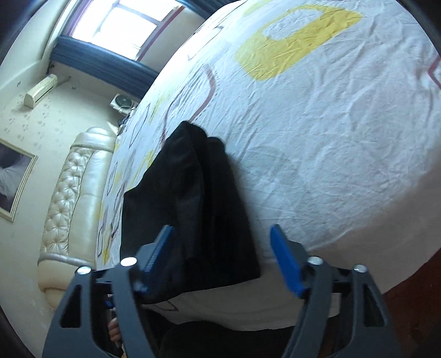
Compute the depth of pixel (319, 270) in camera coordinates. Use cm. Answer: 6.3 cm
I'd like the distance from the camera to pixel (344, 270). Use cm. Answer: 6.4 cm
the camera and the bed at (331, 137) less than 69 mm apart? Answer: no
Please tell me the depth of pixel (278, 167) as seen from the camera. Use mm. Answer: 144 mm
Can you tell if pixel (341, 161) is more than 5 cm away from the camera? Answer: yes
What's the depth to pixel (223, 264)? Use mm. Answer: 131 mm
